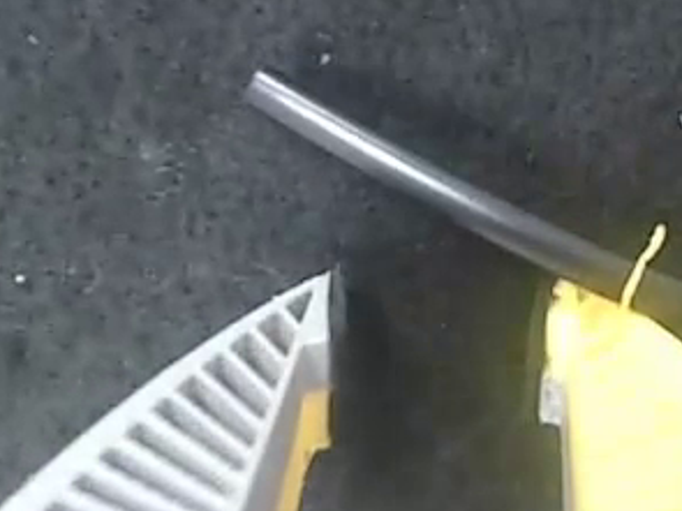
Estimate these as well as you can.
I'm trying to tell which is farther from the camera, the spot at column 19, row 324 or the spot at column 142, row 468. The spot at column 19, row 324 is deeper.
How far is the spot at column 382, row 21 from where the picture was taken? It's roughly 0.114 metres from the lens.
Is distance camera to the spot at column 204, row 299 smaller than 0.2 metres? Yes.
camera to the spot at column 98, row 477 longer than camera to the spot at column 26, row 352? No.
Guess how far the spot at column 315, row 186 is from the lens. Close to 0.119 metres.
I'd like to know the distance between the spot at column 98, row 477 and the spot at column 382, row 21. Somewhere around 0.055 metres.
